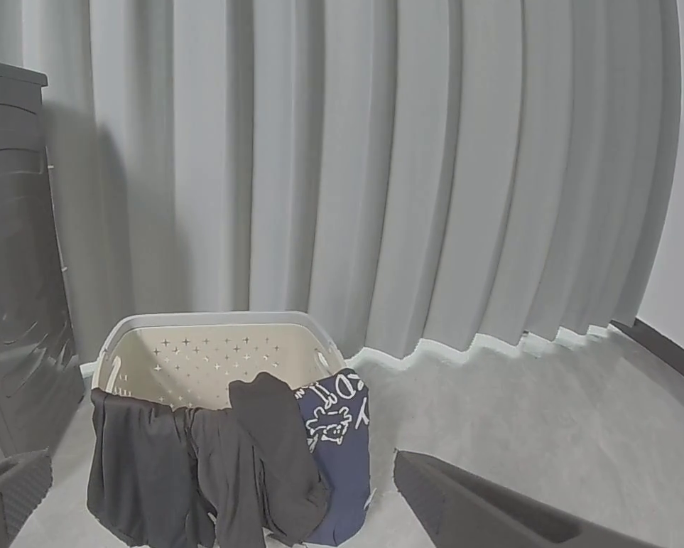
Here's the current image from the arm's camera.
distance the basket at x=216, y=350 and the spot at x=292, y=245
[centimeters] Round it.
About 39 centimeters.
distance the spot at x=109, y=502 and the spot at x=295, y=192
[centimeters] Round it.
About 79 centimeters.
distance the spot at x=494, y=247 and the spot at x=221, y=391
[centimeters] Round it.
About 92 centimeters.
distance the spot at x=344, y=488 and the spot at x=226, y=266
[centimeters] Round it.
About 64 centimeters.
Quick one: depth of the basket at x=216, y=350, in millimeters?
It's roughly 698 millimeters from the lens.
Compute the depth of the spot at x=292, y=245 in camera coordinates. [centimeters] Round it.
99 centimeters.
